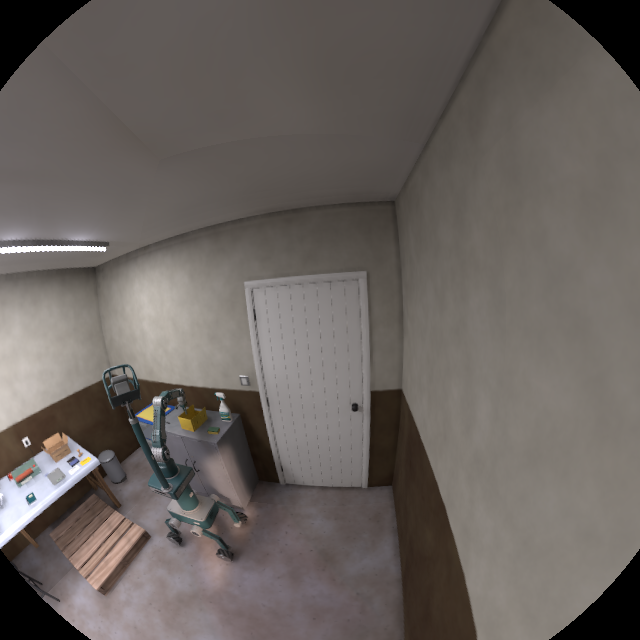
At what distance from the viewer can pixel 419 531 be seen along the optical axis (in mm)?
841

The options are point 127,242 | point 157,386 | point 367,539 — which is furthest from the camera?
point 157,386

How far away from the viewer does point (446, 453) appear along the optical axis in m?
0.727

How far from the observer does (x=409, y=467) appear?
129.5 cm

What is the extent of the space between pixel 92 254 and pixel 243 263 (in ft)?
5.370

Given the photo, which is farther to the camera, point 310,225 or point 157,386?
point 157,386

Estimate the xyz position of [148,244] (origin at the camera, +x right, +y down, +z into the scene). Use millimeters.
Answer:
(-1649, -726, 1784)

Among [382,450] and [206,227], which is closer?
[206,227]

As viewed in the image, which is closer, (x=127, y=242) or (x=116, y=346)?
(x=127, y=242)

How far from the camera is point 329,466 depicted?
193.9 cm

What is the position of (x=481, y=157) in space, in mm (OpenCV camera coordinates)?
(392, -394, 384)

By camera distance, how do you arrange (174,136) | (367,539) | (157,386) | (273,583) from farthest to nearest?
1. (157,386)
2. (367,539)
3. (273,583)
4. (174,136)

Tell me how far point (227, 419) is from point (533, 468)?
2046 millimetres

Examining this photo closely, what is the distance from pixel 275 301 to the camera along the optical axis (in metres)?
1.722

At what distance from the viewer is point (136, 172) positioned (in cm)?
62.3

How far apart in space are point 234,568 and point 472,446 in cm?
196.6

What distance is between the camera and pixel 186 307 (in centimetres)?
183.9

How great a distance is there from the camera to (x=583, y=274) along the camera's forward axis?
0.183 metres

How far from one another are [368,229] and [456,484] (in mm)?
1537

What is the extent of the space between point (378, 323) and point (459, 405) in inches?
40.02

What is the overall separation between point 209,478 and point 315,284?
1921mm

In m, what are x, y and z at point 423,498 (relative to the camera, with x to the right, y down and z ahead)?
(0.538, 0.928, 0.905)

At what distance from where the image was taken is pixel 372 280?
1601 millimetres
